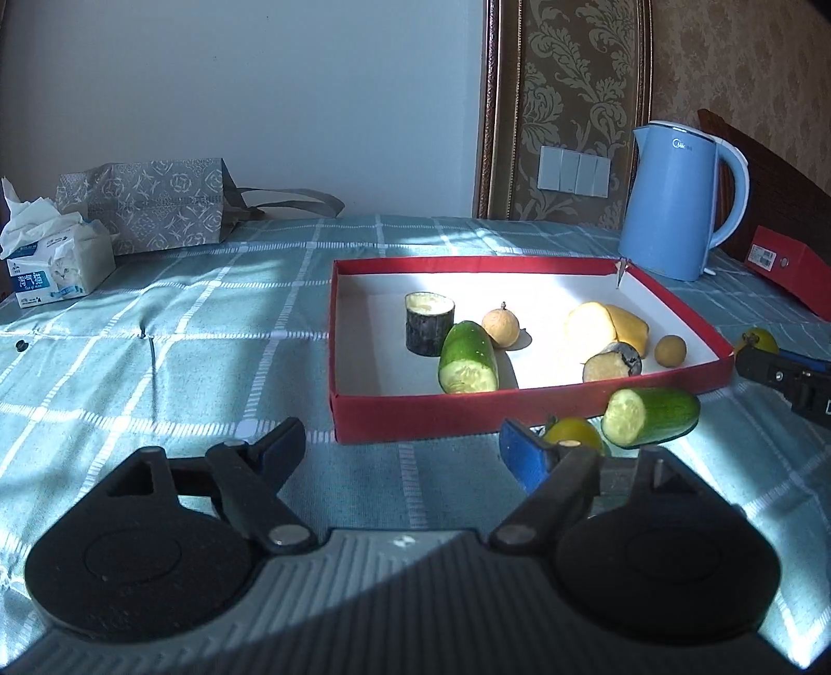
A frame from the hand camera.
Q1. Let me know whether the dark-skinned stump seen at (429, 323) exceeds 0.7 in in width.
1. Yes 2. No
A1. 1. Yes

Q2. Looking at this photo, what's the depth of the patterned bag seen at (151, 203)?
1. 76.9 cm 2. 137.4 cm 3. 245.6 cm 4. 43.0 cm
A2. 4. 43.0 cm

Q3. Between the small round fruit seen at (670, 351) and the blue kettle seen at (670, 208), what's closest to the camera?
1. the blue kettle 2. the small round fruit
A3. 2. the small round fruit

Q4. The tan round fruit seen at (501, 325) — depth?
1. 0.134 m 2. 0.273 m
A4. 2. 0.273 m

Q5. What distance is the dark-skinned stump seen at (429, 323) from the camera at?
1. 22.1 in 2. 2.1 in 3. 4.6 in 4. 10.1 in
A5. 4. 10.1 in

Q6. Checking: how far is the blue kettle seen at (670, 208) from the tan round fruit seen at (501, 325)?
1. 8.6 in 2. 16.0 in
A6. 2. 16.0 in

